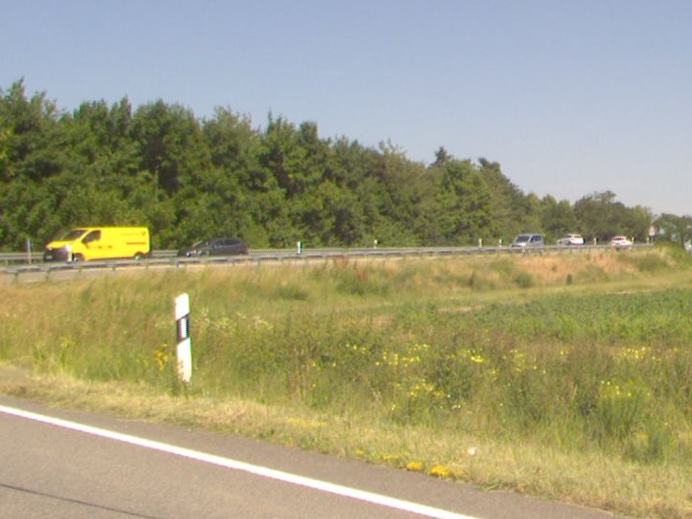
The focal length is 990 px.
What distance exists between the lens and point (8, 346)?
16.5m

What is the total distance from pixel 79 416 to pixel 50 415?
26cm

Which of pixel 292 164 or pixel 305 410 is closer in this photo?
pixel 305 410

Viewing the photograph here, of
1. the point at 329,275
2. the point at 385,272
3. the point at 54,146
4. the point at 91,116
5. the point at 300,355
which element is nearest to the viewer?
the point at 300,355

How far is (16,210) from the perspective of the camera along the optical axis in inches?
2265

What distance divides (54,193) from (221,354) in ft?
155

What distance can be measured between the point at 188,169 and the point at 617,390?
61.3 metres

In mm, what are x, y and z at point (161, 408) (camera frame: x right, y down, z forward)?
(-1600, 1273, 9328)

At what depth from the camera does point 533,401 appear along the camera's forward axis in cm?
950

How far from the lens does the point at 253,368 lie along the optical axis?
45.6 feet

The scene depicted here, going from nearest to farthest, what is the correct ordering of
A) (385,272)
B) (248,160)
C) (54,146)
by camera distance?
1. (385,272)
2. (54,146)
3. (248,160)

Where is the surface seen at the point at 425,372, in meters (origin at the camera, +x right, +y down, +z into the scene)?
(1.00, 1.34, 12.31)

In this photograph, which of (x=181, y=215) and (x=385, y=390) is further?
(x=181, y=215)

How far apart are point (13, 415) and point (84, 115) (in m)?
60.5

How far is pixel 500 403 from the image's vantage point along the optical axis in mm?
10501

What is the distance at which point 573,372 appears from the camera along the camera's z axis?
33.7 ft

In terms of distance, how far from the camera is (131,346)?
16.1 metres

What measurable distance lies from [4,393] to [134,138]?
58403 millimetres

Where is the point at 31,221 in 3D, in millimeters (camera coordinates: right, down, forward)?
(-16670, -2038, 57482)

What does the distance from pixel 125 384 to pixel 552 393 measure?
4412mm

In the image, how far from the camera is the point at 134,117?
68442 millimetres

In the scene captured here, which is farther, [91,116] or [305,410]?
[91,116]

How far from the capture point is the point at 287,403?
39.6ft
